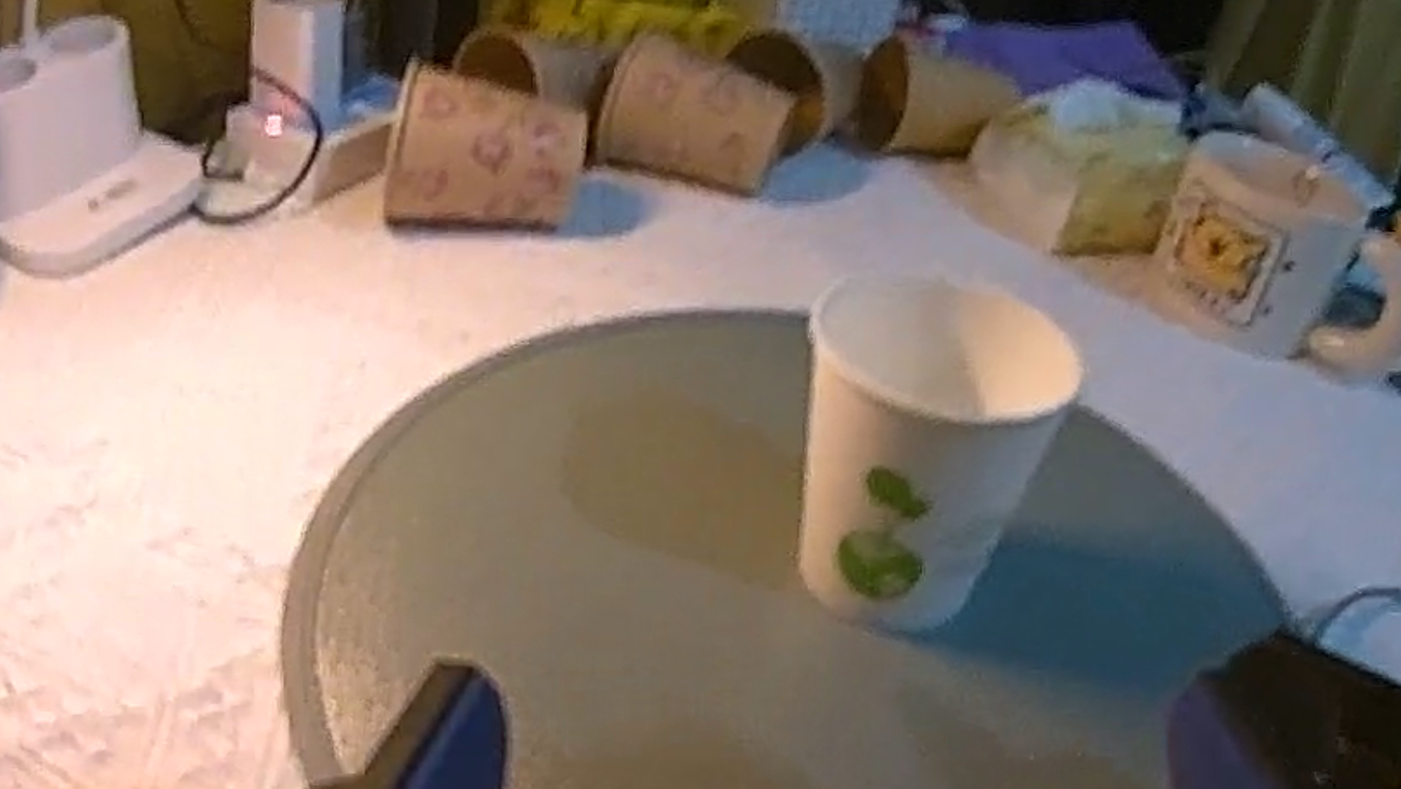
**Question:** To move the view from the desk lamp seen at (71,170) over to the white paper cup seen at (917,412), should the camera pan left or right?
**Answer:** right

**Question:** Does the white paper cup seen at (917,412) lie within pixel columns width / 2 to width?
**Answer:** yes

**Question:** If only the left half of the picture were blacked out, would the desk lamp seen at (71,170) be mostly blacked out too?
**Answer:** yes

